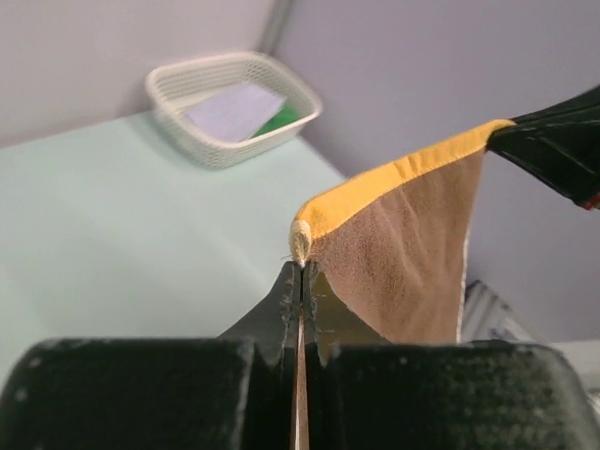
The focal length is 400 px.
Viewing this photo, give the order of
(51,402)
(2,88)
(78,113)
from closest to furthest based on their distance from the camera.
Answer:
(51,402), (2,88), (78,113)

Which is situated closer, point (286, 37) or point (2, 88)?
point (2, 88)

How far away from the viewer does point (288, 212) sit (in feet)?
2.515

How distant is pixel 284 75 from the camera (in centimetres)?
92.0

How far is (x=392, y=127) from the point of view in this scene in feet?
2.759

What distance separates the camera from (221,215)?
27.45 inches

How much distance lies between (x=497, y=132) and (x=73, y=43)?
1.947ft

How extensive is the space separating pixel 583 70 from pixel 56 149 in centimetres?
85.1

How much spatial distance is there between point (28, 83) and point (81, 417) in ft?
2.272

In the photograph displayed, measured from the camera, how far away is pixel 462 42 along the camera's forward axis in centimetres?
69.2

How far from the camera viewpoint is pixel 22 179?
59.0 centimetres

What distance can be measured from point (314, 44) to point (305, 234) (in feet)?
2.689

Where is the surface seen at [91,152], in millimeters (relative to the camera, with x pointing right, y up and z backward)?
(-356, 125, -669)

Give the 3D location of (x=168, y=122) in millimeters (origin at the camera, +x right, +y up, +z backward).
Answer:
(-236, 185, -704)

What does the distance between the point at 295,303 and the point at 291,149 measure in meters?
0.814

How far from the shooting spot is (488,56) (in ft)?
2.225

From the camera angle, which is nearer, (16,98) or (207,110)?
(16,98)

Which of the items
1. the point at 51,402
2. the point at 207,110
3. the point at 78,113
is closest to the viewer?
the point at 51,402

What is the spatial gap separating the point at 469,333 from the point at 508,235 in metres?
0.212

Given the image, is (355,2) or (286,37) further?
(286,37)

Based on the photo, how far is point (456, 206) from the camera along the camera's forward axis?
27.6 centimetres

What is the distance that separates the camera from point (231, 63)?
86.4 centimetres

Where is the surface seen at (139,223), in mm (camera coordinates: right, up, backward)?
(-255, 4, -623)
